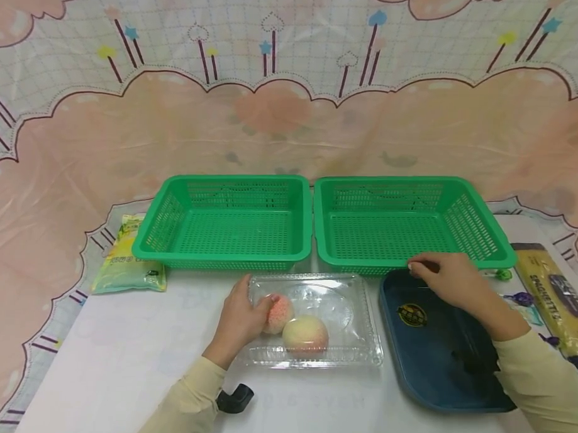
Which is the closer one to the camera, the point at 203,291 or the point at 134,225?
the point at 203,291

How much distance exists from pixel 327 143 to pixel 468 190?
0.323 m

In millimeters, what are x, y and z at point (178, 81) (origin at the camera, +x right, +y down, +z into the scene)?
(-192, -260, 514)

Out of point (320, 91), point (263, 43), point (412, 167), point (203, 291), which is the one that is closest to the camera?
point (263, 43)

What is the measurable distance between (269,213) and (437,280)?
425 millimetres

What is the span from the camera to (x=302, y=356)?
48.2 centimetres

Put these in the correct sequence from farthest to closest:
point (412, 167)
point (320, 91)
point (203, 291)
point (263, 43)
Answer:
point (412, 167) > point (203, 291) > point (320, 91) > point (263, 43)

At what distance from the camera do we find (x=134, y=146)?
24.18 inches

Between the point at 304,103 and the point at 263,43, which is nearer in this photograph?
the point at 263,43

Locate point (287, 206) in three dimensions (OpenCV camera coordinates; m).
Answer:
(-0.006, -0.029, 0.774)

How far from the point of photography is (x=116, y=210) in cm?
70.3

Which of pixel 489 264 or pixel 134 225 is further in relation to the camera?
pixel 134 225

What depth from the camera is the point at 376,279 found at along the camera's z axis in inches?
22.13

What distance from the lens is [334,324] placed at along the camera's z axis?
0.561 metres

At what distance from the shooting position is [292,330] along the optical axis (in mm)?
491

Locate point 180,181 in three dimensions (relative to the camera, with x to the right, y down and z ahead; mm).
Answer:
(-262, -93, 712)

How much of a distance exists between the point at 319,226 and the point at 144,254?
0.348m

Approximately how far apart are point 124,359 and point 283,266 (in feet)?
1.107

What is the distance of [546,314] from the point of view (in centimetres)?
55.9

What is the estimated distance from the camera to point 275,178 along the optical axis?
72.7 cm

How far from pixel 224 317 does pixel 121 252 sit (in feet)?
1.116

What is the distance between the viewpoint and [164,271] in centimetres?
63.2

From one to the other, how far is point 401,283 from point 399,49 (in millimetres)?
471
